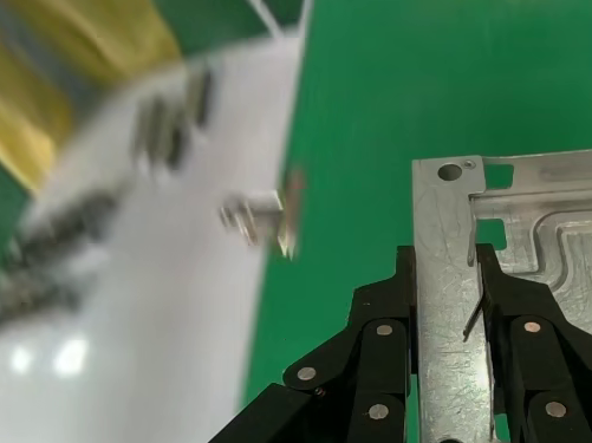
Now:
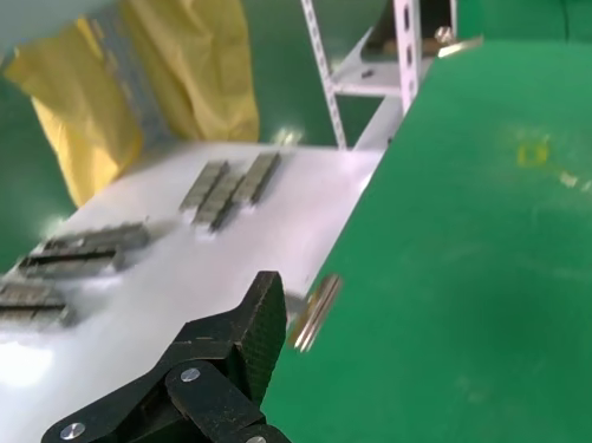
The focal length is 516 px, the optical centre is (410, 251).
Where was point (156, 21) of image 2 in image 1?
out of view
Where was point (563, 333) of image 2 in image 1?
[550, 142]
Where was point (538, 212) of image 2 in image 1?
[491, 22]
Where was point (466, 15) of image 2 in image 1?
out of view
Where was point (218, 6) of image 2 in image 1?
out of view
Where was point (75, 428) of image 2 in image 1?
on the gripper
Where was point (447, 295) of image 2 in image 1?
[419, 145]
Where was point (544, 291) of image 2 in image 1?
[519, 105]
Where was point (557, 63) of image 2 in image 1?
out of view
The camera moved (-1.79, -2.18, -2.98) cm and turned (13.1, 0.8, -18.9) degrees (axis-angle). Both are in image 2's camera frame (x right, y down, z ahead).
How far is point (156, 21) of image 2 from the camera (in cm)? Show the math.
In image 1: out of view, so can't triangulate
Estimated depth: about 74.1 cm
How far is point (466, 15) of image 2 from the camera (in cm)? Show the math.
In image 1: out of view, so can't triangulate
Estimated depth: about 128.7 cm
